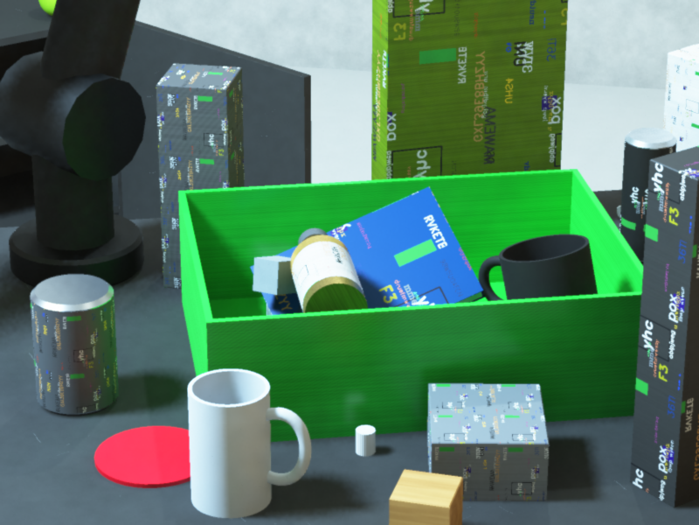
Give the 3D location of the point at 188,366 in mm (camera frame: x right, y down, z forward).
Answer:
(-152, 97, 2025)

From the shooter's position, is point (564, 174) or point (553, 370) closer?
point (553, 370)

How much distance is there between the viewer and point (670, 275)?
5.643 feet

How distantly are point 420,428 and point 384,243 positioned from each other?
8.24 inches

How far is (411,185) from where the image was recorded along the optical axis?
2133mm

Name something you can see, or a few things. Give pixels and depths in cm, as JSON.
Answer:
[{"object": "can", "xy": [74, 344], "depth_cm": 190.0}, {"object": "box", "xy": [196, 143], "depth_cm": 211.5}]

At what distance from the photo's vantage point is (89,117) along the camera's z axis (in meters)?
2.11

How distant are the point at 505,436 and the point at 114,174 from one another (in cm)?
57.0

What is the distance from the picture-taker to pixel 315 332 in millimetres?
1854

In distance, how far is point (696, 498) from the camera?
180.0 centimetres

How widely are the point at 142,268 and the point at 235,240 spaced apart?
146 millimetres

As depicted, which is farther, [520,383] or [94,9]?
[94,9]

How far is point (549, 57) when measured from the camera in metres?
2.23

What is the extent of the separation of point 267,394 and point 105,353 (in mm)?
227

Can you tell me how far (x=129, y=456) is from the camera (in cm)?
185.9

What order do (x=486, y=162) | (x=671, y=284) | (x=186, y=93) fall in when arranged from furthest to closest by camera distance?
(x=486, y=162)
(x=186, y=93)
(x=671, y=284)

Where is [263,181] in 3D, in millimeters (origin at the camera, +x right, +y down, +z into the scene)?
(-128, -120, 3194)

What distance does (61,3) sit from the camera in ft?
6.98
